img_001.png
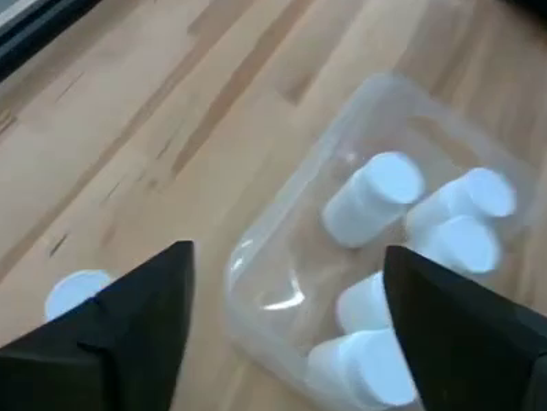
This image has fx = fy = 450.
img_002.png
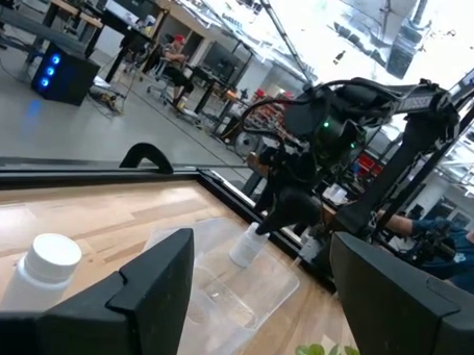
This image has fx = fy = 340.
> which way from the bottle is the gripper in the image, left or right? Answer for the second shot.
Right
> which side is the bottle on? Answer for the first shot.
Right
